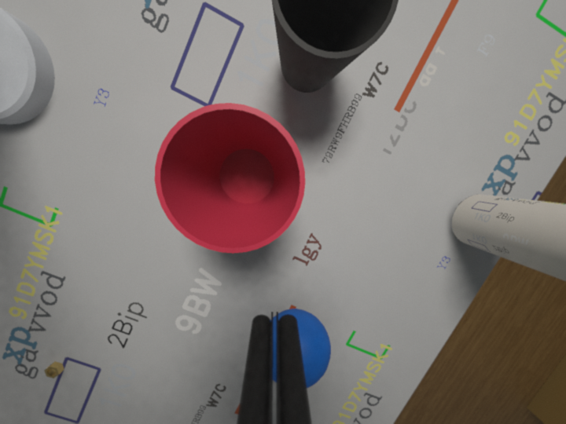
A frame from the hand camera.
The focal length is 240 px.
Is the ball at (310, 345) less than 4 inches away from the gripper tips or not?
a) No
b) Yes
a

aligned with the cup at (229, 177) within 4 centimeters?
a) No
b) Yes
a

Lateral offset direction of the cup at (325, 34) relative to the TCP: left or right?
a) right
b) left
a

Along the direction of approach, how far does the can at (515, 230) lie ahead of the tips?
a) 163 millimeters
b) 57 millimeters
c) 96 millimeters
c

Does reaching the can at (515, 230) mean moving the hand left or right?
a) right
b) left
a

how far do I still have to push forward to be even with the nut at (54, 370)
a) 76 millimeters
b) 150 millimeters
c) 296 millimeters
b

